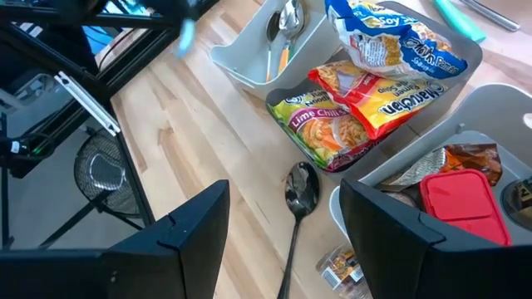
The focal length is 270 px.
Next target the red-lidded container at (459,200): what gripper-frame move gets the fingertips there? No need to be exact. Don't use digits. right by one hundred forty-five millimetres, down by fifty-nine millimetres and forward by eighty-nine millimetres
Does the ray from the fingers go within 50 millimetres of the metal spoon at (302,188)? nope
